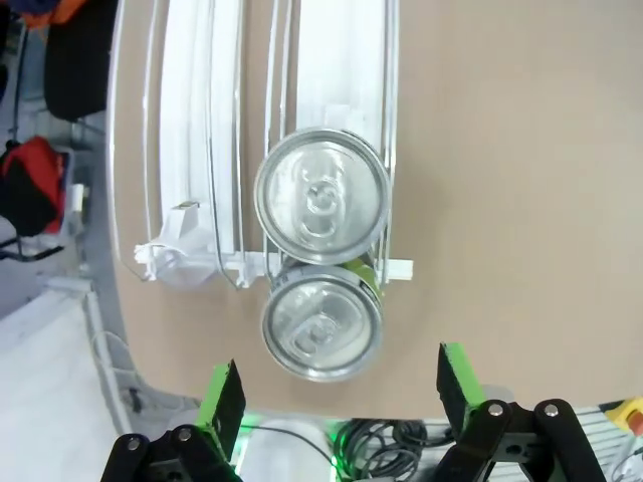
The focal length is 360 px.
From where this photo was taken, how far away is the dispenser at (216,151)?
Answer: Approx. 28.2 centimeters.
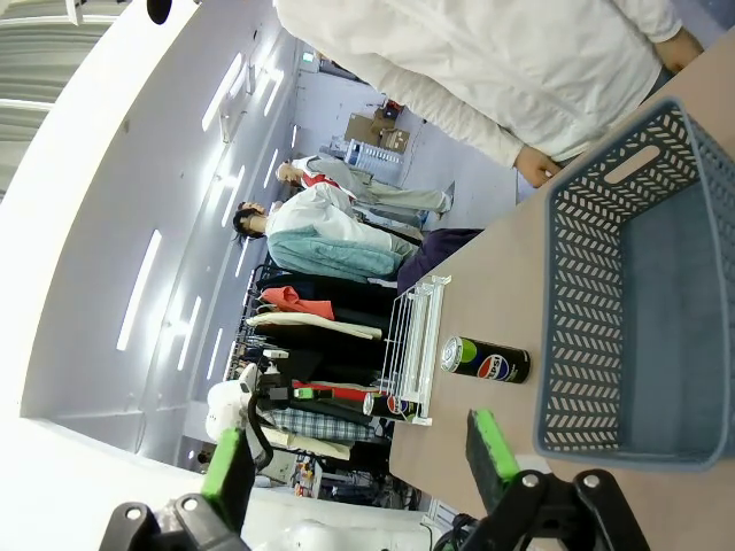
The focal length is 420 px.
From where this photo was taken, how far away is the spot at pixel (709,281)?
Answer: Approx. 32.3 centimeters.
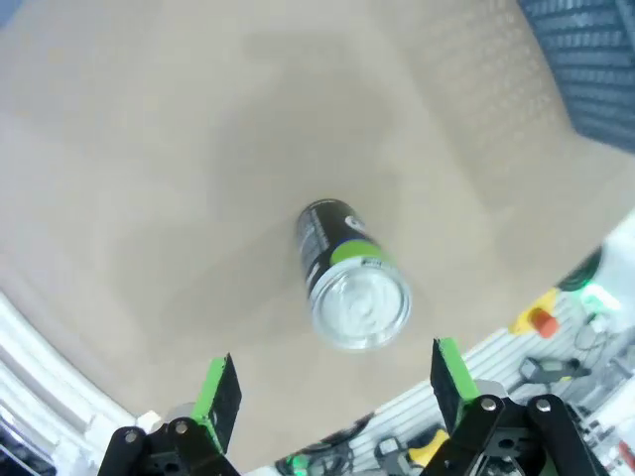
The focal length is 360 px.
From where this photo was taken, how far away is the spot at pixel (112,178)?
Answer: Approx. 27.3 centimeters.
